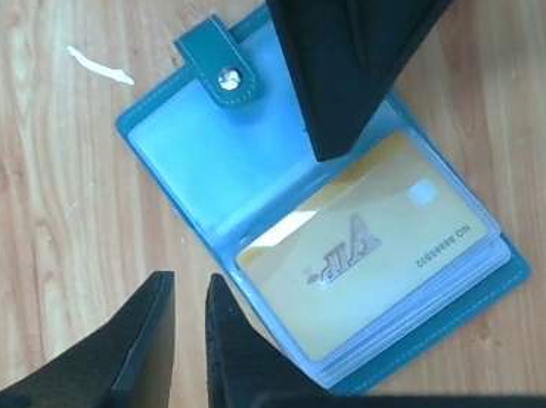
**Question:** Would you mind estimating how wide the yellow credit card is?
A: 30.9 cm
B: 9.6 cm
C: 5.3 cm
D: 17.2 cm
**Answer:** C

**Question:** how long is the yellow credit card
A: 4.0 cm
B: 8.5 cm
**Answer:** B

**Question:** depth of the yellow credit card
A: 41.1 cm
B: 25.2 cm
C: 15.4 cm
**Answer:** B

